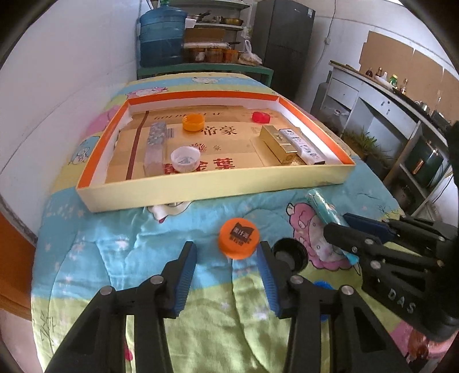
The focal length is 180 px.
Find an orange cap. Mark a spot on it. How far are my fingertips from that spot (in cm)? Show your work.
Where the fingertips would meet: at (227, 246), depth ~ 13.1 cm
Orange cap: at (239, 238), depth ~ 12.3 cm
Ahead = object depth - fingertip depth = 12.3 - 13.1 = -0.8 cm
Right of the fingertips ~ 0.9 cm
Down from the fingertips ~ -0.8 cm
Straight-line distance = sqrt(ahead**2 + right**2 + down**2) = sqrt((-0.8)**2 + 0.9**2 + (-0.8)**2) = 1.4 cm
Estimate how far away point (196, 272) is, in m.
0.114
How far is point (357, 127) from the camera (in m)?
1.050
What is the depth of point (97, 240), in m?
0.115
